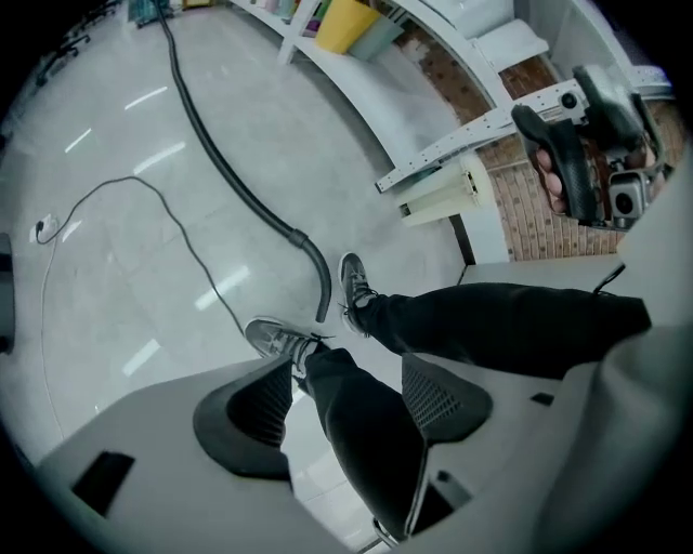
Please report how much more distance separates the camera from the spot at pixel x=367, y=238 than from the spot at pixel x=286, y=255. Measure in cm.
17.1
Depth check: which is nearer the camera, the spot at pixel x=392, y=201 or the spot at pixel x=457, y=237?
spot at pixel x=392, y=201
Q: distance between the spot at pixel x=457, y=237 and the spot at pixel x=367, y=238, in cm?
89.5
